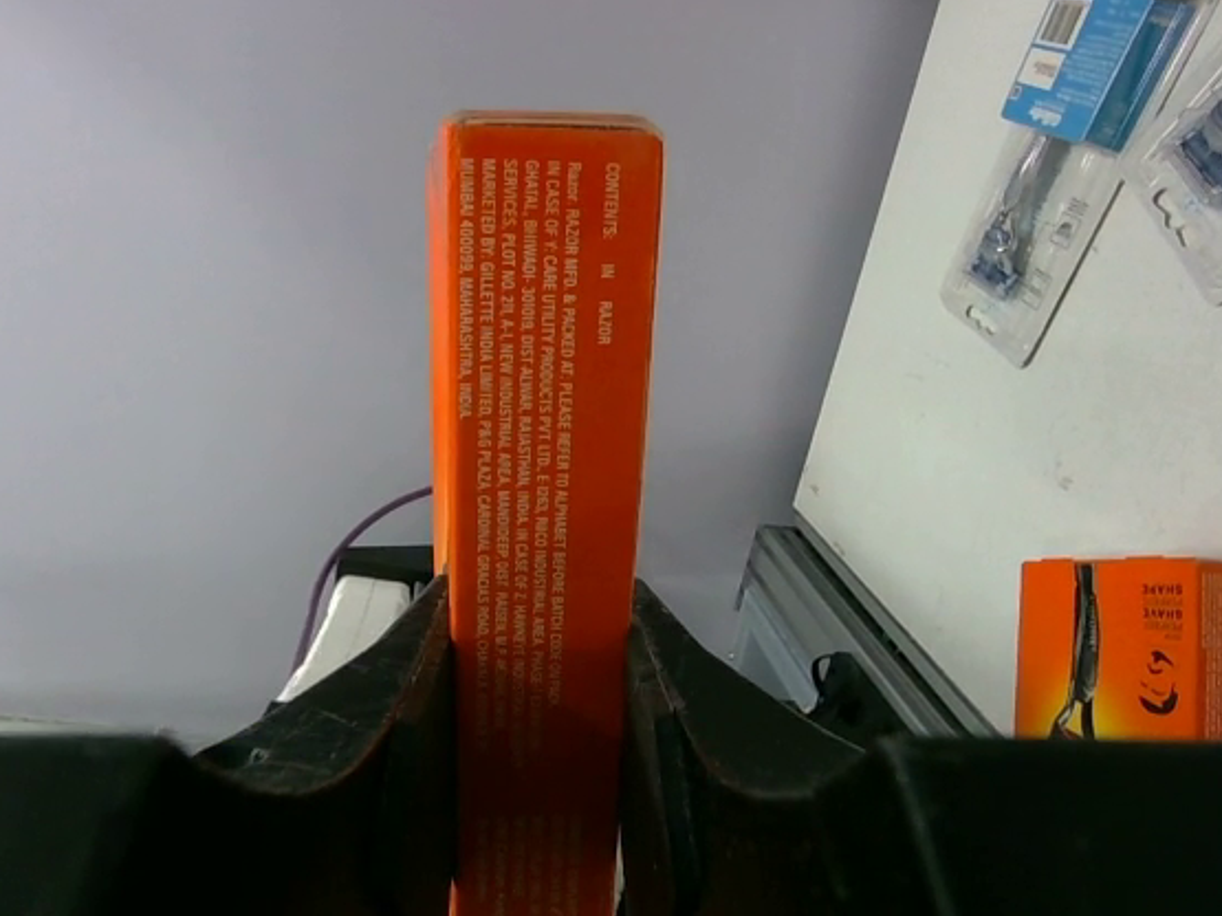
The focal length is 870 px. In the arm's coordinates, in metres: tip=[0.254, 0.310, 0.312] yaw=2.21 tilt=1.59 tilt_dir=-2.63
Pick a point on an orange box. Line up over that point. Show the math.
Orange box: at (1132, 646)
Where the gripper would land: right of the image
Error right in the image ≈ -0.132 m
Error up in the image ≈ 0.121 m
Image right, in the arm's axes = (cos(yaw), sin(yaw)) = (cos(2.21), sin(2.21)) = (-0.597, 0.803)
Image up, in the arm's axes = (-sin(yaw), cos(yaw)) = (-0.803, -0.597)
Move = error right × image right + error up × image up = -0.132 × (-0.597, 0.803) + 0.121 × (-0.803, -0.597) = (-0.018, -0.178) m
Target = tip + move = (0.254, 0.310) + (-0.018, -0.178) = (0.236, 0.132) m
Length of the move = √((-0.018)² + (-0.178)²) = 0.179 m
Lined up before the move (within 0.02 m)? 0.179 ≥ 0.02, so no
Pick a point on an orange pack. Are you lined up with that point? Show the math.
Orange pack: at (544, 201)
Where the gripper would land: right of the image
Error right in the image ≈ 0.071 m, ignoring height (the point only appears left of the landing spot because of the viewpoint)
Error up in the image ≈ -0.005 m
Image right, in the arm's axes = (cos(yaw), sin(yaw)) = (cos(2.21), sin(2.21)) = (-0.597, 0.803)
Image up, in the arm's axes = (-sin(yaw), cos(yaw)) = (-0.803, -0.597)
Move = error right × image right + error up × image up = 0.071 × (-0.597, 0.803) + (-0.005) × (-0.803, -0.597) = (-0.038, 0.060) m
Target = tip + move = (0.254, 0.310) + (-0.038, 0.060) = (0.216, 0.370) m
Length of the move = √((-0.038)² + 0.060²) = 0.071 m
Lined up (within 0.02 m)? 0.071 ≥ 0.02, so no
